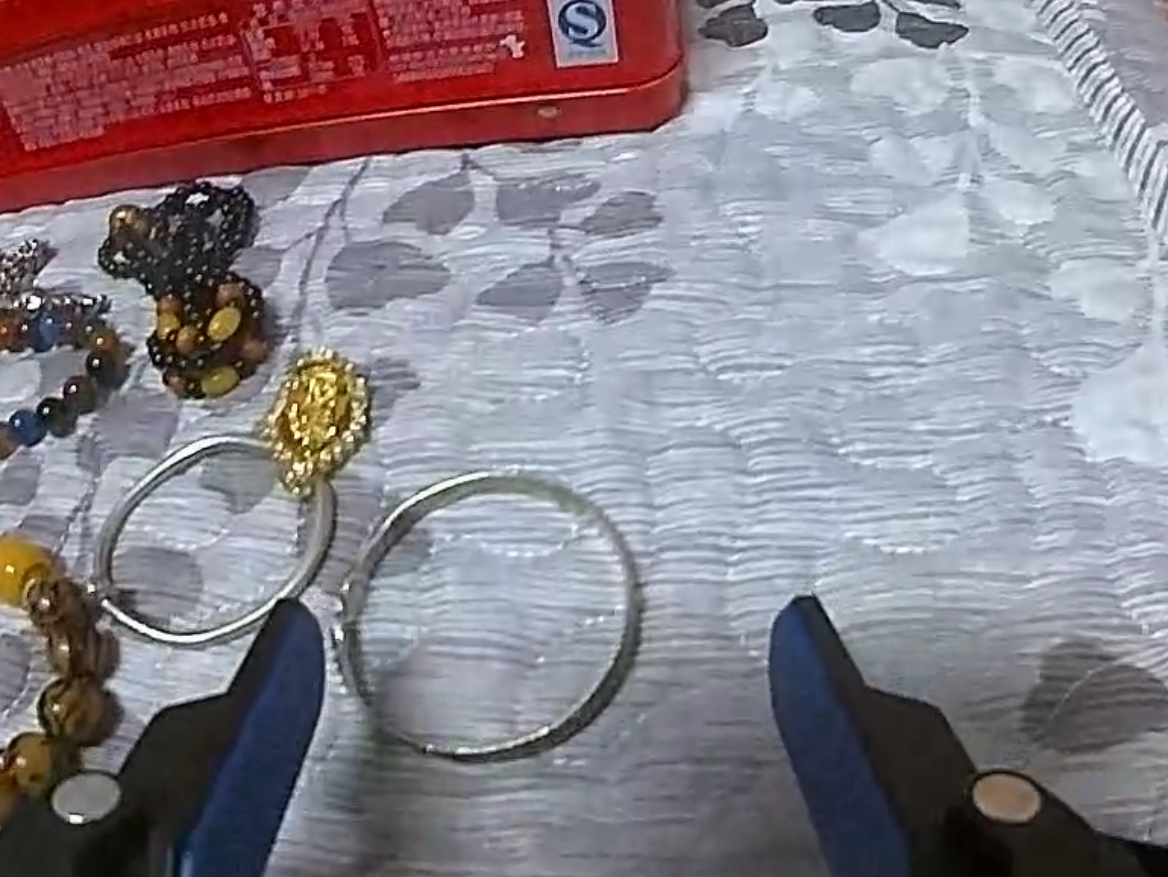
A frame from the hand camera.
the yellow bead or the open red tin box nearer to camera The yellow bead sits closer.
What is the distance between the camera and the gold pendant? A rough figure will do. Its depth is about 0.17 m.
how wide is the gold pendant, more than 0.04 m? Yes or no? No.
What distance separates the gold pendant near column 316, row 419 from the open red tin box near column 304, row 2? A rough figure will do. It comes to 0.10 m.
